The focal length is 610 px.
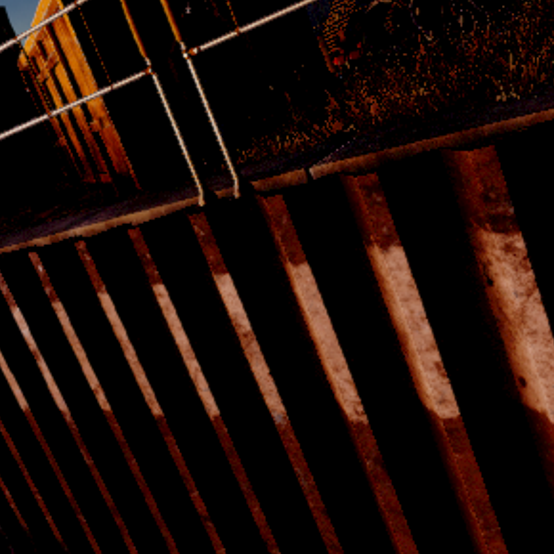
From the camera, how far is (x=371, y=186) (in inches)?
101

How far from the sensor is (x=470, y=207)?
8.13 ft

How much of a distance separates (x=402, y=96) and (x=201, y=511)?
308 centimetres

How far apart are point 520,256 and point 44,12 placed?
4.10 metres

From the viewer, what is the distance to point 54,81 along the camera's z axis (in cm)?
573

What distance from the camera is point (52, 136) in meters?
7.41

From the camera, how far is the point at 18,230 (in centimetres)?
596

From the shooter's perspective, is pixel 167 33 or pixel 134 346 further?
pixel 167 33

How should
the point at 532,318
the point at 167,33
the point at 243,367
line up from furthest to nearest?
the point at 167,33, the point at 243,367, the point at 532,318

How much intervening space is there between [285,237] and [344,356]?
667 millimetres

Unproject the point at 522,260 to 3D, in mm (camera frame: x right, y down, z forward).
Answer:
(968, -75, 2397)

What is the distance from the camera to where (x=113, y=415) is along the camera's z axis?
14.5 feet

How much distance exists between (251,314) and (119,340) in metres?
1.12

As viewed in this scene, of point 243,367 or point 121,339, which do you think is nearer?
point 243,367

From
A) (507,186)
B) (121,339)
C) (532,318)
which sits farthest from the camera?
(121,339)

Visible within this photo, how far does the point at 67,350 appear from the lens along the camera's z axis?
181 inches

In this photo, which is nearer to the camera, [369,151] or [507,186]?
[507,186]

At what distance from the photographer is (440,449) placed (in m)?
3.23

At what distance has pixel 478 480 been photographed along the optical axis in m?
3.04

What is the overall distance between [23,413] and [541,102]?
185 inches

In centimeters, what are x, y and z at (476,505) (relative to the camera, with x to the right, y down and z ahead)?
(97, 108, 312)

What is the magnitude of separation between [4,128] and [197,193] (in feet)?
18.1

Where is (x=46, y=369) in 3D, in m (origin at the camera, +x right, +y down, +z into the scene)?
(-1.66, 0.64, 4.62)
